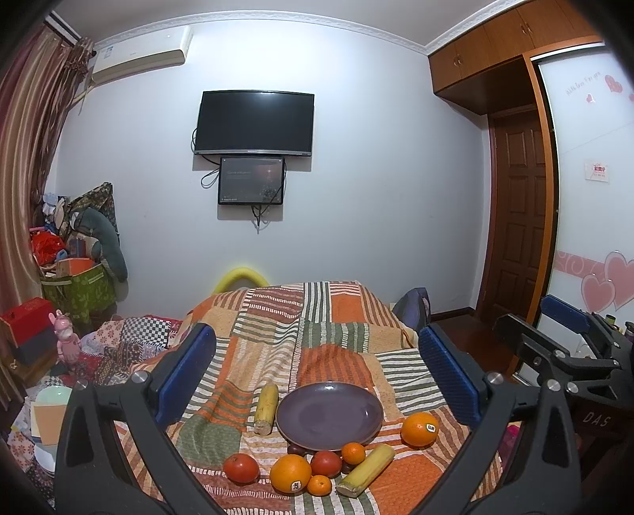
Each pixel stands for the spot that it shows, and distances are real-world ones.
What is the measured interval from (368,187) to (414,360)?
1.30 m

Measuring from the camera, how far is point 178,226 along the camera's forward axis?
137.0cm

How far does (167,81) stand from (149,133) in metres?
0.42

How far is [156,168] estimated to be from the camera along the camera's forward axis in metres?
1.26

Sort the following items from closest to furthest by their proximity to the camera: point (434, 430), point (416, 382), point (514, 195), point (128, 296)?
point (434, 430) → point (416, 382) → point (128, 296) → point (514, 195)

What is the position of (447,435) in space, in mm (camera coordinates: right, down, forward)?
(234, 326, 304)

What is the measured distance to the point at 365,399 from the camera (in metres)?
0.41

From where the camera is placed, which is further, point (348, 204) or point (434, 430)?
point (348, 204)

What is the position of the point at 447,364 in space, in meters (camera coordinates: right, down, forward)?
(0.051, 0.043, 0.080)

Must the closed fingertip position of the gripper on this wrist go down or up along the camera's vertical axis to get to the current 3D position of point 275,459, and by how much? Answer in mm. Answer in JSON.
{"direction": "down", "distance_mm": 280}

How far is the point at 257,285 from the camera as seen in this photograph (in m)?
1.55

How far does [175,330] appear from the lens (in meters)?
0.83

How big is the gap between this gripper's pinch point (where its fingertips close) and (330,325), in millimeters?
623

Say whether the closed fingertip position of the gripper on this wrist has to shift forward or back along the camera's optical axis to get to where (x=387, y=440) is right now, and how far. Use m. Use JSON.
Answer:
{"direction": "forward", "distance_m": 0.183}

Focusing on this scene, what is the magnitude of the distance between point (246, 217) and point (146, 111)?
3.598 feet

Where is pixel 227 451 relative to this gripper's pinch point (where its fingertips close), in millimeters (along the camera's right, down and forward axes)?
(-143, 277, 143)

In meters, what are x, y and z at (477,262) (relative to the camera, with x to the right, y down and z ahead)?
(1.582, 0.066, 2.039)

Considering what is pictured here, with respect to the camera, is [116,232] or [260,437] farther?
[116,232]

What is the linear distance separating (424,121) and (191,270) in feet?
6.85

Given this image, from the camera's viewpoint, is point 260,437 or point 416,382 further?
point 416,382

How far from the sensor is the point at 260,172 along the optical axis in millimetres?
1361

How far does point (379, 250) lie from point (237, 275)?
3.288 ft

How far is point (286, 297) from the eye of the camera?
0.85 m

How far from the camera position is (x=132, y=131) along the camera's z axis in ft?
3.75

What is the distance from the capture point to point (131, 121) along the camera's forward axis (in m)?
1.12

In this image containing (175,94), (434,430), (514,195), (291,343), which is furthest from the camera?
(514,195)

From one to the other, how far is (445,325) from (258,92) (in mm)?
2390
